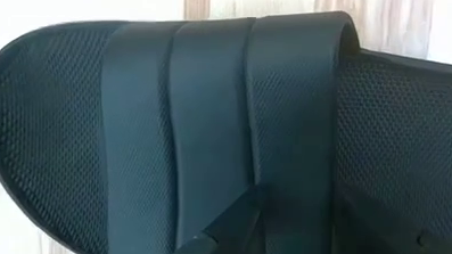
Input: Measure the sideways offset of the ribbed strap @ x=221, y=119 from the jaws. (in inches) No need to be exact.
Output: Left: 1 inch
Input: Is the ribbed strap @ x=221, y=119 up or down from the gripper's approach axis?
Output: Up
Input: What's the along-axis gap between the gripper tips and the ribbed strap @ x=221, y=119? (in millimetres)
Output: 10 millimetres
